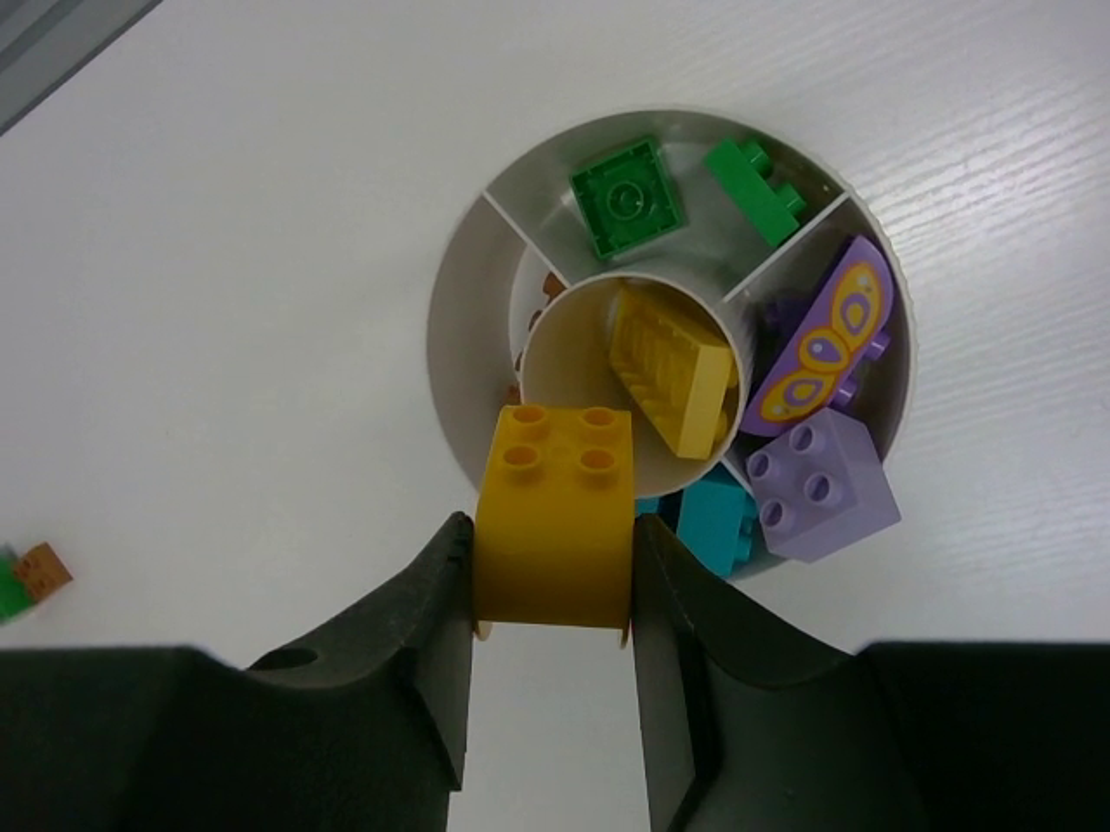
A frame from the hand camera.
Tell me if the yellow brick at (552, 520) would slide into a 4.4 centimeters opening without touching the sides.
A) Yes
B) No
A)
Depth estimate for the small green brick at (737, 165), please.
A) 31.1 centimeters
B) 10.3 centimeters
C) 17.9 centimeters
C)
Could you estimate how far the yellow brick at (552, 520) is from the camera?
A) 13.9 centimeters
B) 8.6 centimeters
A)
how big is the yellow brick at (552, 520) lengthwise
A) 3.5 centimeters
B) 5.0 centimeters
B)
